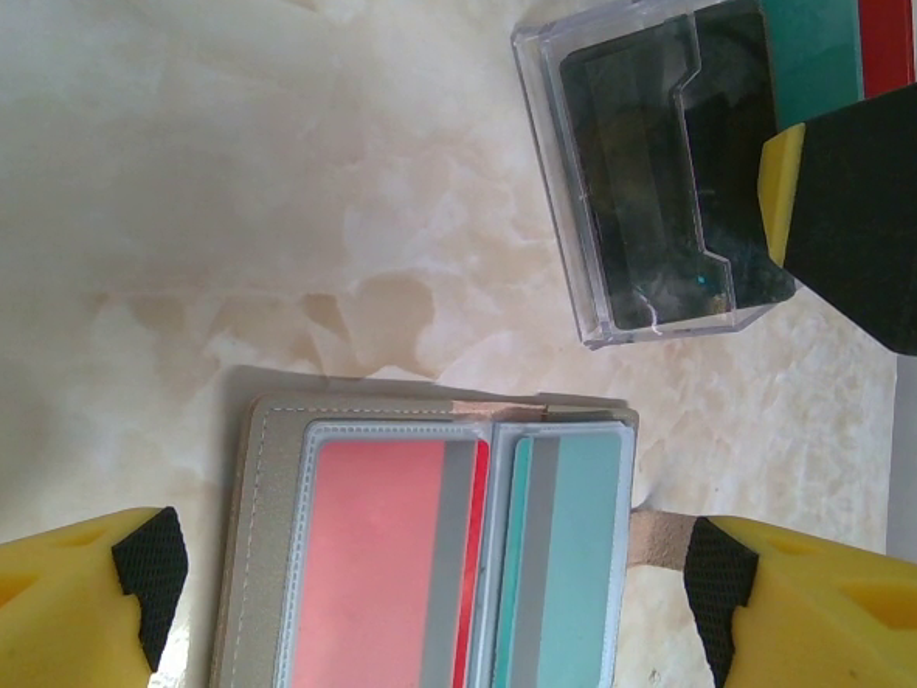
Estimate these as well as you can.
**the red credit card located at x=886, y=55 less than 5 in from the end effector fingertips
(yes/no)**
No.

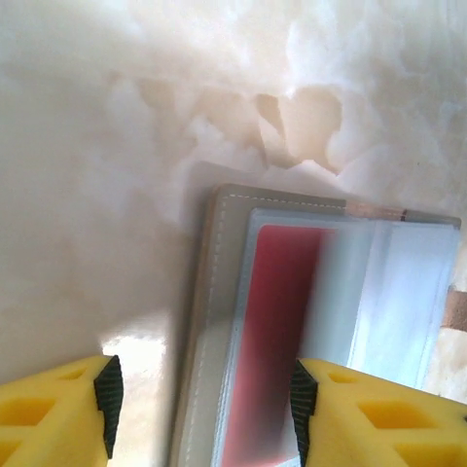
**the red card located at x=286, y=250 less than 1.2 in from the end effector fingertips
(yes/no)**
No.

